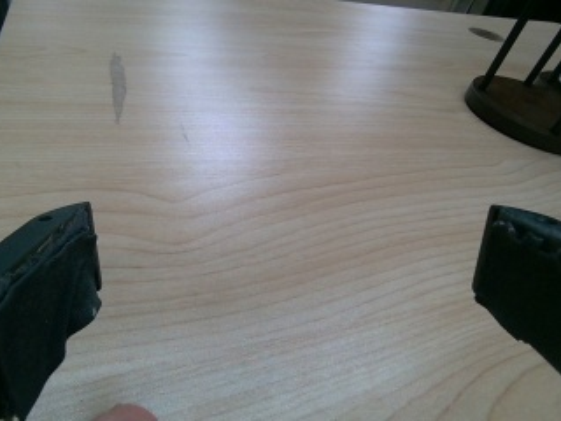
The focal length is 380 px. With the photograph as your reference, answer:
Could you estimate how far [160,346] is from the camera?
121 millimetres

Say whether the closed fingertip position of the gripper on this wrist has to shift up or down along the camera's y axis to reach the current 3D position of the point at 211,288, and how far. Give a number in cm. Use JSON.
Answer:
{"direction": "down", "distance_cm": 2.2}

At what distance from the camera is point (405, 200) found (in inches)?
8.32

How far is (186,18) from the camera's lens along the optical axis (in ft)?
1.125

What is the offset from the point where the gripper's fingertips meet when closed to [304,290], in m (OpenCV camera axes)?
(0.010, 0.024, 0.038)

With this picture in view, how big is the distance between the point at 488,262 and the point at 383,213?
0.110 meters

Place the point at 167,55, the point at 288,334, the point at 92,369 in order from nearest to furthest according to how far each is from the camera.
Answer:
the point at 92,369 → the point at 288,334 → the point at 167,55

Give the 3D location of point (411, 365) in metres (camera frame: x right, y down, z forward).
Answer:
(0.046, 0.055, 0.139)

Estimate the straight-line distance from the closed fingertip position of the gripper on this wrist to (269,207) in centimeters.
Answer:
6.9

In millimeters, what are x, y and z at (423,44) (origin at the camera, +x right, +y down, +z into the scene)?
(157, -183, 434)

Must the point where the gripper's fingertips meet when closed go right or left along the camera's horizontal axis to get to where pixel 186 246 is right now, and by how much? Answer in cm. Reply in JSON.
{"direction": "left", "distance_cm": 3.8}

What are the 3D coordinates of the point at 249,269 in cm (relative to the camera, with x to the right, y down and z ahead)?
(-1.3, 2.4, 15.3)

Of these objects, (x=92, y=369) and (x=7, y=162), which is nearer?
(x=92, y=369)

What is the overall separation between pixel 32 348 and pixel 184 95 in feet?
0.676

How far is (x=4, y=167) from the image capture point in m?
0.161

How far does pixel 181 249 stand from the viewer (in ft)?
0.498

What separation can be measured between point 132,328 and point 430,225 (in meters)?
0.150

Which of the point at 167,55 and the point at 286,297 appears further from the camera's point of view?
the point at 167,55

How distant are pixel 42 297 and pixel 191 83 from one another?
21.8 cm

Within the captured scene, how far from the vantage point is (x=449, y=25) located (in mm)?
528

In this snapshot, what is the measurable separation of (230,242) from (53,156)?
0.097 metres

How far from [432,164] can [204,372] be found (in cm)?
19.2

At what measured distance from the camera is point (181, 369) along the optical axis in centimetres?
11.8

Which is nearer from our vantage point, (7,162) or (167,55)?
(7,162)

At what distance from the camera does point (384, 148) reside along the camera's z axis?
0.810 ft

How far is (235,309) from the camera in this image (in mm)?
138

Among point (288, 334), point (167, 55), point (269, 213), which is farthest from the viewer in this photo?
point (167, 55)
